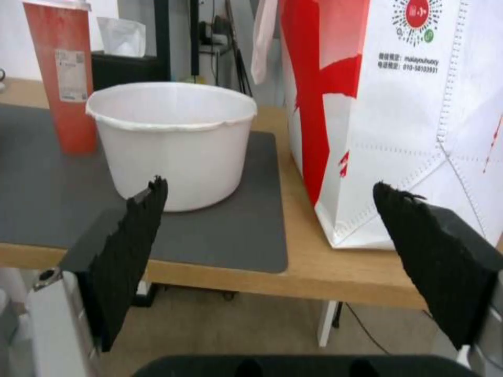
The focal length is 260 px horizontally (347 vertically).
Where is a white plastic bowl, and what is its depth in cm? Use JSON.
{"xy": [172, 142], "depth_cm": 28.6}
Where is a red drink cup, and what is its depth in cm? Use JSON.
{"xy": [63, 79], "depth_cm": 39.7}
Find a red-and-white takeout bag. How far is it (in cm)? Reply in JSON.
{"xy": [398, 104], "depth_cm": 26.0}
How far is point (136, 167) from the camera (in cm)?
30.1
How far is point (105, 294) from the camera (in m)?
0.076
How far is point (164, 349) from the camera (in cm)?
107.3
